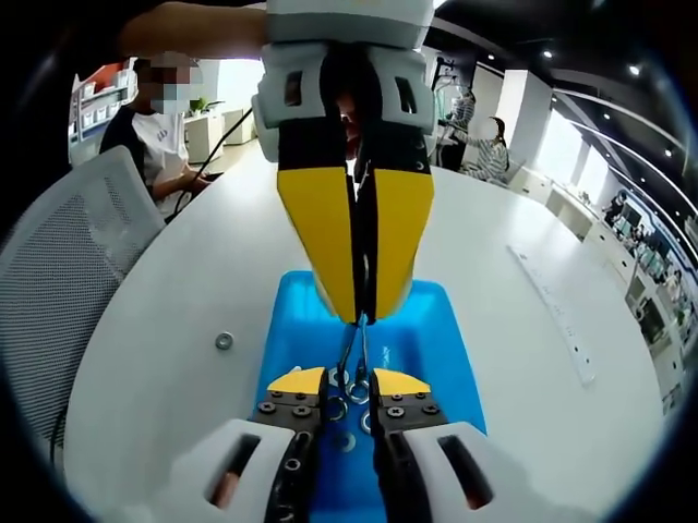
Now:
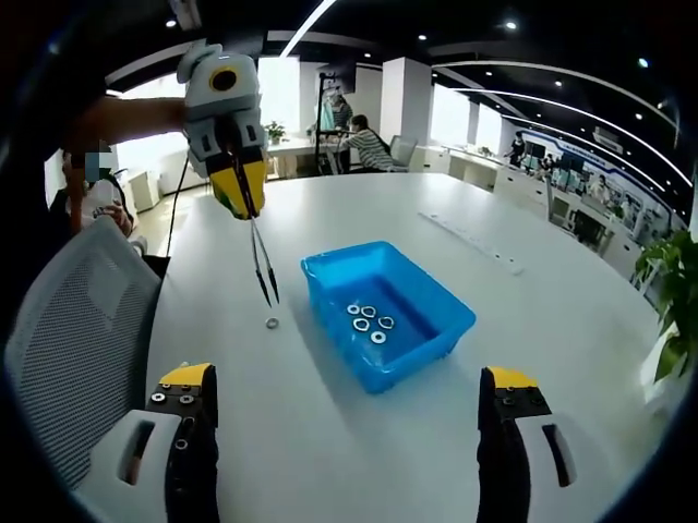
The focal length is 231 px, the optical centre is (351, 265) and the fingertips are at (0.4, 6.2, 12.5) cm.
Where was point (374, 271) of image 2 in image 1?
[411, 323]
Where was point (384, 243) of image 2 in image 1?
[439, 288]
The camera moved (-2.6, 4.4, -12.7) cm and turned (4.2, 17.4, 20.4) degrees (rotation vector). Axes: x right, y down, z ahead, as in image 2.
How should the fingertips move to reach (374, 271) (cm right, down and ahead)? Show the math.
In image 1: (411, 323)
Lens distortion: small
Corrected for the turn = (411, 323) rotated by (-4.2, -17.4, -20.4) degrees = (360, 326)
Shift in y = 326 - 271 = 55 px
Pixels from centre = 326 - 265 = 61 px
Depth = (focal length × move down - pixels from centre × move ahead) / shift = (231 × 4.4 - 61 × (-12.7)) / 55 = (1016.4 - (-774.7)) / 55 = 1791.1 / 55 = 32.6 cm
Right of the camera = (x - centre x) × depth / focal length = (374 - 351) × 32.6 / 231 = 3.2 cm
Down from the camera = (y - centre y) × depth / focal length = (271 - 265) × 32.6 / 231 = 0.8 cm
Offset = (right, down, depth) - fingertips = (3.2, 0.8, 32.6) - (0.4, 6.2, 12.5) = (2.8, -5.4, 20.1) cm
If I closed now, would that point be between the fingertips? no
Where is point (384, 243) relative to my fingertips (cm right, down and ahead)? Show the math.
In image 1: (439, 288)
Lens distortion: small
Corrected for the turn = (439, 288) rotated by (-4.2, -17.4, -20.4) degrees = (372, 285)
Shift in y = 285 - 243 = 42 px
Pixels from centre = 285 - 265 = 20 px
Depth = (focal length × move down - pixels from centre × move ahead) / shift = (231 × 4.4 - 20 × (-12.7)) / 42 = (1016.4 - (-254)) / 42 = 1270.4 / 42 = 30.2 cm
Right of the camera = (x - centre x) × depth / focal length = (384 - 351) × 30.2 / 231 = 4.3 cm
Down from the camera = (y - centre y) × depth / focal length = (243 - 265) × 30.2 / 231 = -2.9 cm
Offset = (right, down, depth) - fingertips = (4.3, -2.9, 30.2) - (0.4, 6.2, 12.5) = (3.9, -9.1, 17.7) cm
If I closed now, would that point be between the fingertips? no
